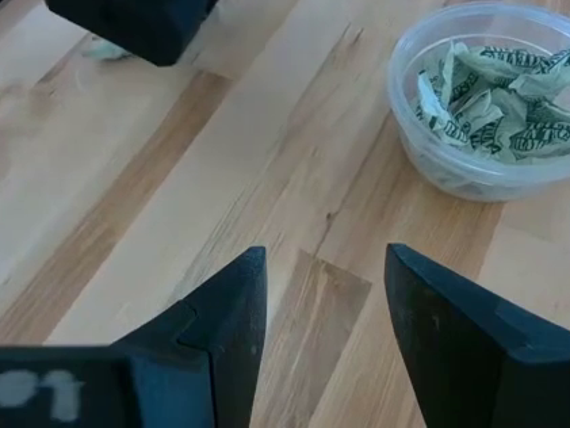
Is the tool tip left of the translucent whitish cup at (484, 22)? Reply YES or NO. YES
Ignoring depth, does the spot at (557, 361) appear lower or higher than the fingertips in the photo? lower
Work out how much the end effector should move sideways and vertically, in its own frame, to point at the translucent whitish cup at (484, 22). right by 9.1cm, then up by 6.0cm
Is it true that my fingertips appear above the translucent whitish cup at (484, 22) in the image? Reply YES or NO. NO
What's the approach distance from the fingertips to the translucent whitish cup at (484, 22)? ~14.9cm
